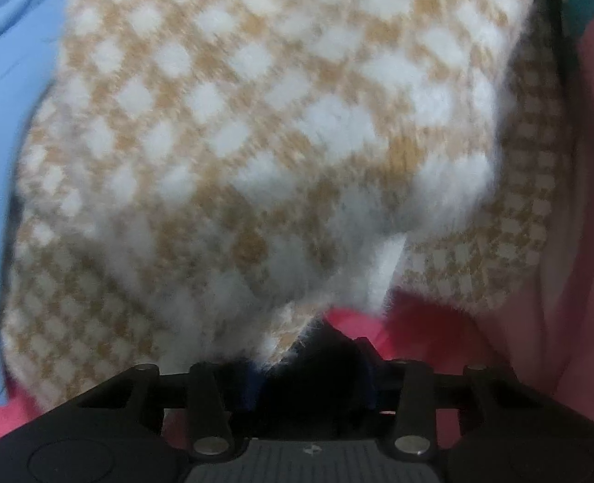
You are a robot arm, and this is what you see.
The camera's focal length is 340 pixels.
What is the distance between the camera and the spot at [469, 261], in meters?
It's roughly 0.111 m from the lens.
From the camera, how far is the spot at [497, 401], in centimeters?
Approximately 6.4 cm.
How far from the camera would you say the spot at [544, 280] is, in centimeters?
10.8 cm from the camera.
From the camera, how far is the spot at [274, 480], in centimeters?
It's 4.8 cm away.
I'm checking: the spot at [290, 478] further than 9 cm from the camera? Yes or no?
no
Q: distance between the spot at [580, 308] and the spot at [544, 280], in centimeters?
Around 2.5 cm, point to point.
